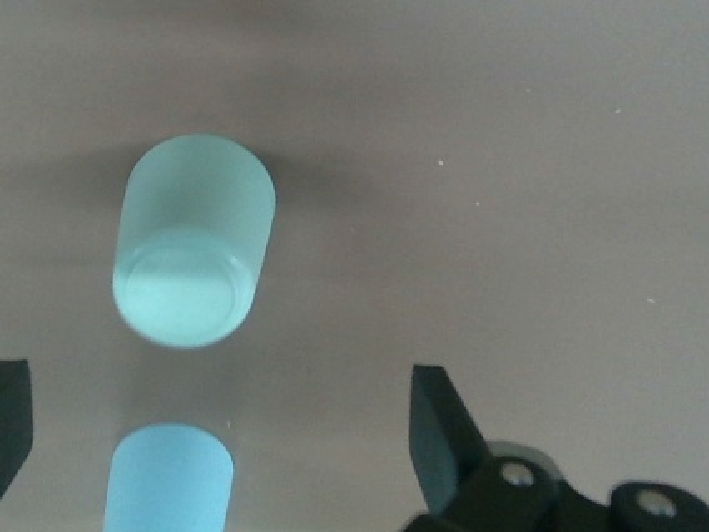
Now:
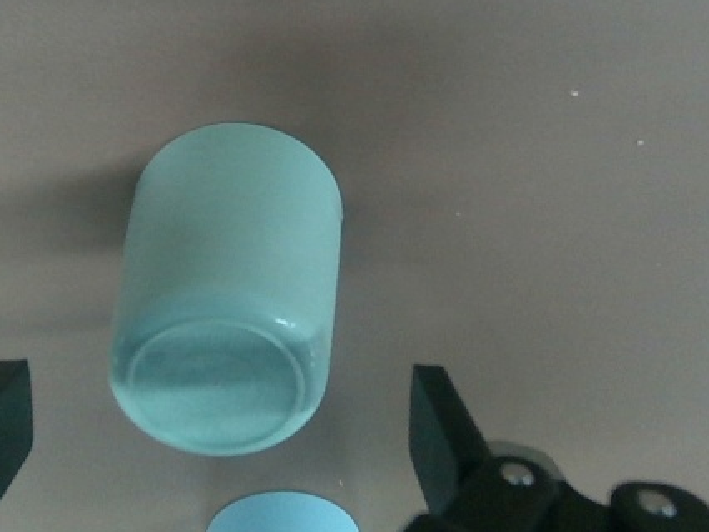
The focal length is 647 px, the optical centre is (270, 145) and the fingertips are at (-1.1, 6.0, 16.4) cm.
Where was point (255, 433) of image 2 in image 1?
[200, 329]
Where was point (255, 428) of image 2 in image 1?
[201, 324]
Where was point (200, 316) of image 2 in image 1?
[183, 245]
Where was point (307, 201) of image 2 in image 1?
[257, 196]
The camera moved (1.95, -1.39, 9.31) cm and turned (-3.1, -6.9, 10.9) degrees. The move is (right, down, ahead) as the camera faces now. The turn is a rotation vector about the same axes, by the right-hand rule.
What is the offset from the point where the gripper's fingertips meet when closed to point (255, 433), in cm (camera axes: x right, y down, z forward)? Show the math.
Same point in image 1: (200, 329)
Lens distortion: small
Corrected for the turn = (200, 329) rotated by (3.1, 6.9, -10.9) degrees = (310, 294)
Parallax in y = 294 - 433 = -139 px
Pixels from centre = 294 - 145 = 149 px
Depth = (focal length * move down - pixels from centre * move ahead) / parallax = (647 * (-1.39) - 149 * 9.31) / (-139) = (-899.33 - 1387.19) / (-139) = -2286.52 / (-139) = 16.4 cm
Right of the camera = (x - centre x) * depth / focal length = (255 - 270) * 16.4 / 647 = -0.4 cm
Down from the camera = (y - centre y) * depth / focal length = (433 - 145) * 16.4 / 647 = 7.3 cm
From the fingertips = (right, down, depth) - fingertips = (-0.4, 7.3, 16.4) - (-1.1, 6.0, 16.4) = (0.7, 1.3, 0.0) cm
Between the fingers? maybe
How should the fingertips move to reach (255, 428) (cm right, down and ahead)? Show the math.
Same point in image 1: (201, 324)
Lens distortion: small
Corrected for the turn = (201, 324) rotated by (3.1, 6.9, -10.9) degrees = (310, 289)
Parallax in y = 289 - 428 = -139 px
Pixels from centre = 289 - 145 = 144 px
Depth = (focal length * move down - pixels from centre * move ahead) / parallax = (647 * (-1.39) - 144 * 9.31) / (-139) = (-899.33 - 1340.64) / (-139) = -2239.97 / (-139) = 16.1 cm
Right of the camera = (x - centre x) * depth / focal length = (255 - 270) * 16.1 / 647 = -0.4 cm
Down from the camera = (y - centre y) * depth / focal length = (428 - 145) * 16.1 / 647 = 7.0 cm
From the fingertips = (right, down, depth) - fingertips = (-0.4, 7.0, 16.1) - (-1.1, 6.0, 16.4) = (0.7, 1.0, -0.3) cm
Between the fingers? maybe
